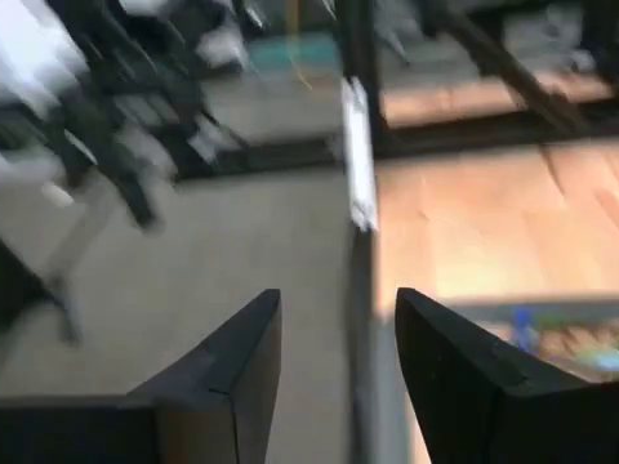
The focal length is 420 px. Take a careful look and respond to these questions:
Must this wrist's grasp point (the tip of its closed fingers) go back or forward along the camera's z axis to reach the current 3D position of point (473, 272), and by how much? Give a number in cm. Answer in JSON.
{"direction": "forward", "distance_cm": 26.2}

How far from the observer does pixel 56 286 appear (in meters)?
1.774

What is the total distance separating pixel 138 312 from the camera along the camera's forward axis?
155.0 cm

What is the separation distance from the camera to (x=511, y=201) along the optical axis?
42.8cm

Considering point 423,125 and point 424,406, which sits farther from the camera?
point 423,125

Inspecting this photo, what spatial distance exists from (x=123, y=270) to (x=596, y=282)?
68.84 inches

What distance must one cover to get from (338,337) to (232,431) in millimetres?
302

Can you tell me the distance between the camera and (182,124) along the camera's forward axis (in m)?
0.539

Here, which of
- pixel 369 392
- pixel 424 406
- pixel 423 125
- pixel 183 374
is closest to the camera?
pixel 183 374

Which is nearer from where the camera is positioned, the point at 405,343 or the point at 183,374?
the point at 183,374

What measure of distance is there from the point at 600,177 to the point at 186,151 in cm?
48.0

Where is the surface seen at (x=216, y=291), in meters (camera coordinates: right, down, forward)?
(-0.341, 0.219, 1.514)

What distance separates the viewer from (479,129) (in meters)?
0.517

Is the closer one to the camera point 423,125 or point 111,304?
point 423,125

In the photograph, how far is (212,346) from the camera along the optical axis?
72 millimetres

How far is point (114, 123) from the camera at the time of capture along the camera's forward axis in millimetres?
368

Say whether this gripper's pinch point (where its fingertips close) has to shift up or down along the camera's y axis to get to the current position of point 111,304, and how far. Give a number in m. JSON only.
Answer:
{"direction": "down", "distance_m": 0.269}

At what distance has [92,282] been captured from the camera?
173.6cm

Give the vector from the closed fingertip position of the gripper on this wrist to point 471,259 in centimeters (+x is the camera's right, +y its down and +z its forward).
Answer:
(13.9, 0.6, 27.4)

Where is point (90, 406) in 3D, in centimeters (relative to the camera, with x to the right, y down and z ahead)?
(-1.8, 1.5, 3.4)

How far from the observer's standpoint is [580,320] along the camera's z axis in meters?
0.318

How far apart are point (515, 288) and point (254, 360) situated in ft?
1.097

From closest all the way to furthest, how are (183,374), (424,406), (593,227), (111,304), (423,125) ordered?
(183,374), (424,406), (593,227), (423,125), (111,304)

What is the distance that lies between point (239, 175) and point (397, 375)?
34.4cm

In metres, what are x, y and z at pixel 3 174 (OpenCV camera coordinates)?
(-1.965, -0.368, 2.600)

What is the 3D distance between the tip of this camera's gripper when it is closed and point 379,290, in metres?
0.275

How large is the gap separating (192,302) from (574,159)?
1.320 metres
